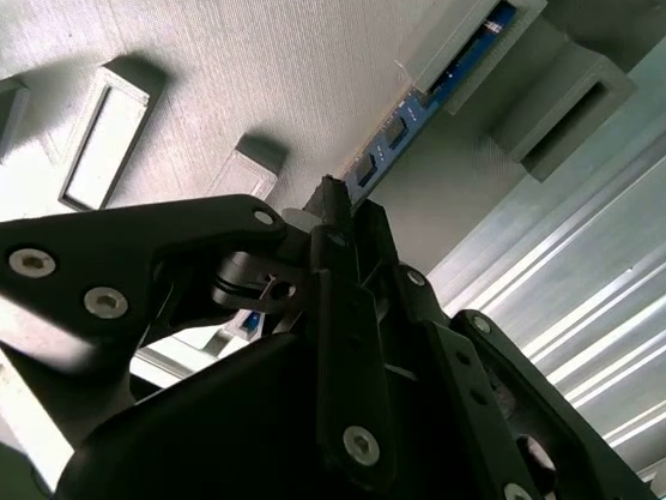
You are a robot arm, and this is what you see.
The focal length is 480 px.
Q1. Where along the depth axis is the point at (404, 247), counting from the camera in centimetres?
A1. That's 18.6 cm.

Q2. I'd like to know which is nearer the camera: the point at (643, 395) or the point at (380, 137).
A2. That's the point at (380, 137).

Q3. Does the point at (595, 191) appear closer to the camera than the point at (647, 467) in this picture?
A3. yes

